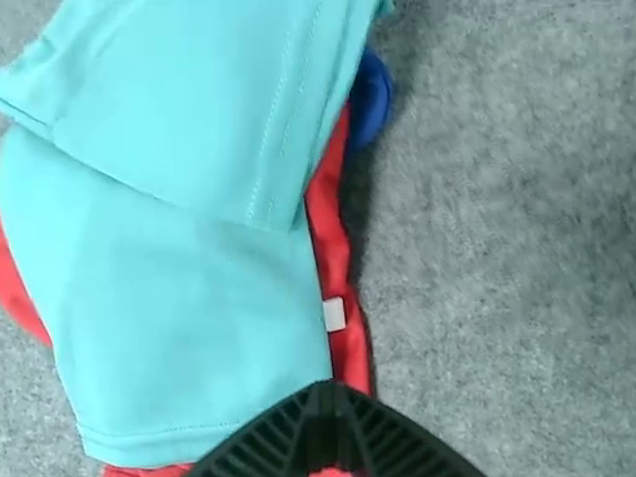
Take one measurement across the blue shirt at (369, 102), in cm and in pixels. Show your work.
Real size: about 3.8 cm
Opposite edges: (366, 147), (374, 52)
Size in the image = sqrt((374 - 366)^2 + (147 - 52)^2) = 95 px
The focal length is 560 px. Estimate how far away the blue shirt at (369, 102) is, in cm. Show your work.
Depth = focal length * real size / size in the image = 560 * 3.8 / 95 = 22.4 cm
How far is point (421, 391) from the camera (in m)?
0.250
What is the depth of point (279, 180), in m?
0.207
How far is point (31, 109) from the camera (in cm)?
21.7
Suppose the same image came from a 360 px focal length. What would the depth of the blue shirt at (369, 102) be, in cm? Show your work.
Depth = focal length * real size / size in the image = 360 * 3.8 / 95 = 14.4 cm
